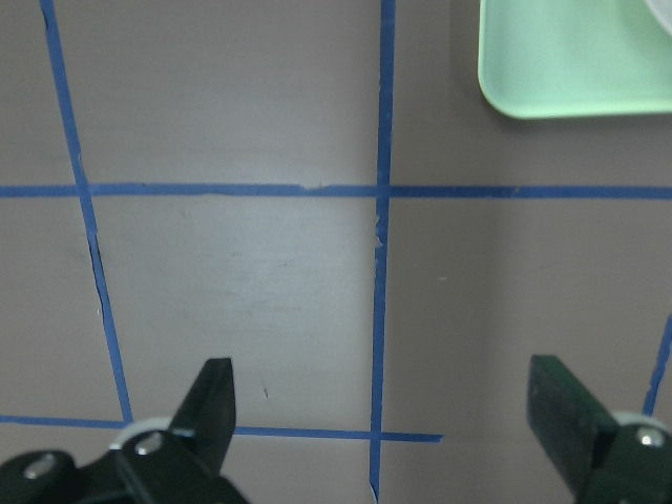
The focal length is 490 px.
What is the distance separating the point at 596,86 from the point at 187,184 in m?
0.307

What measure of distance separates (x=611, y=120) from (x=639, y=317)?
0.164 m

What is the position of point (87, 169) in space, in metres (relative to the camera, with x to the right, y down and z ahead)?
(-0.202, -0.064, 0.386)

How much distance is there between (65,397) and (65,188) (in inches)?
8.20

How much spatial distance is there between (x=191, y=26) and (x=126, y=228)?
0.166m

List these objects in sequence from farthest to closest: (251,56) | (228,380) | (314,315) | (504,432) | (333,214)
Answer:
(504,432)
(314,315)
(333,214)
(251,56)
(228,380)

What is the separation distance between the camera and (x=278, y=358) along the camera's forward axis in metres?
0.435

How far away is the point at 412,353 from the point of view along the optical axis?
42.5cm

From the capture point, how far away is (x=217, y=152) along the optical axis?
0.375 meters

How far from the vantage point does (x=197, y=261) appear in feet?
1.335

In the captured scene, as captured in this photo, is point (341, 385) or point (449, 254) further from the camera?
point (341, 385)

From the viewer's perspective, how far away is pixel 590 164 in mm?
359

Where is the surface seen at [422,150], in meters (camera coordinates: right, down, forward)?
(0.058, -0.074, 0.365)

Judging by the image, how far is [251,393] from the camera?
45.0cm

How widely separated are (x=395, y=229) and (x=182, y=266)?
179mm

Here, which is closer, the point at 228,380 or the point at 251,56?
the point at 228,380

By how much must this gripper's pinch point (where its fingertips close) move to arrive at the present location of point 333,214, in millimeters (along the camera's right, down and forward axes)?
(-20, -67, 227)

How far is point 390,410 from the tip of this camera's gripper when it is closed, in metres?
0.308

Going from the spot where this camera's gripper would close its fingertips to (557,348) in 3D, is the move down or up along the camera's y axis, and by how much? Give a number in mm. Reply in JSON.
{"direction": "down", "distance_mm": 44}

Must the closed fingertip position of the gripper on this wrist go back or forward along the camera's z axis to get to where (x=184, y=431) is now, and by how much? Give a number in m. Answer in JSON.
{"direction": "back", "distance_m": 0.051}

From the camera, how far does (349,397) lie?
44.5 cm

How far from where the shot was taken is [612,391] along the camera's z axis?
1.392 feet

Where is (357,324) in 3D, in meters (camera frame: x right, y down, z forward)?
(0.011, 0.064, 0.418)

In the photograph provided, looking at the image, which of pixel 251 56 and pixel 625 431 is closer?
pixel 625 431

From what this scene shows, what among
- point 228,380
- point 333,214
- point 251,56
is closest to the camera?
point 228,380

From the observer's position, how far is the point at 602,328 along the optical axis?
404 millimetres

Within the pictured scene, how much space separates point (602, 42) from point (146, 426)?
499mm
